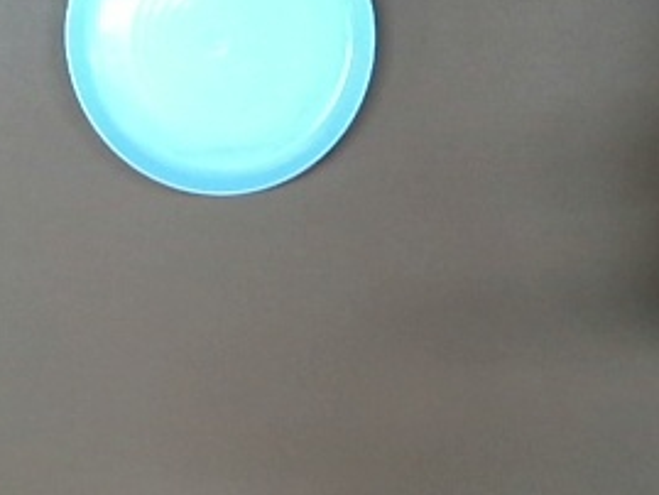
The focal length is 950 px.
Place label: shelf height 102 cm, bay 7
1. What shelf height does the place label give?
102 cm
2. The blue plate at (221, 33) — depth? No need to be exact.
The depth of the blue plate at (221, 33) is 58 centimeters.
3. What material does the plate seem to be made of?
It seems to be made of plastic.
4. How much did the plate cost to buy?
Can't tell from the photo.
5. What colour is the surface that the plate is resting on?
The surface is a brownish grey.
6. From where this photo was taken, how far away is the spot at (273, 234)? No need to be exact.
The estimated depth of the spot at (273, 234) from the camera is 61 centimeters.
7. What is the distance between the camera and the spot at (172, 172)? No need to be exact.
The camera depth at the spot at (172, 172) is 59 centimeters.
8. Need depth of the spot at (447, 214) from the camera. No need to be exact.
The camera sees the spot at (447, 214) at a depth of 61 centimeters.
